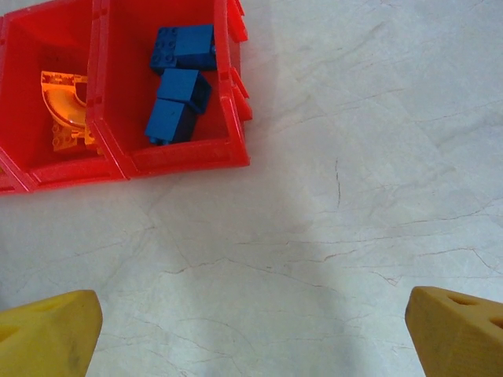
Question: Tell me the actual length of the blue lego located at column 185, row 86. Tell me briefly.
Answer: About 4.8 cm.

